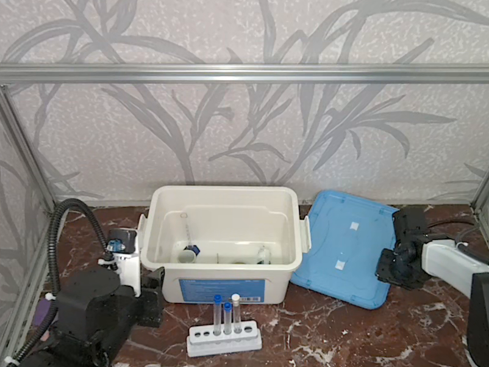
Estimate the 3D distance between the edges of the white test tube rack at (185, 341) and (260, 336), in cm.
15.9
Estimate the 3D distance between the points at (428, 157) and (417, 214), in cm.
37.7
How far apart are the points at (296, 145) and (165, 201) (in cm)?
36.9
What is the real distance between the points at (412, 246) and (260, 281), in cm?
31.3
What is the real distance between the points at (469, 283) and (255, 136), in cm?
65.4
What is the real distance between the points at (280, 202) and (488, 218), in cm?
64.1
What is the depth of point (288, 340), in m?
0.986
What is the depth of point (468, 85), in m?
1.030
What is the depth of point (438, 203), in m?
1.269
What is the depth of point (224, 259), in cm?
110.5
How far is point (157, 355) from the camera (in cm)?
96.3
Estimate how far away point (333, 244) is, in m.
1.155
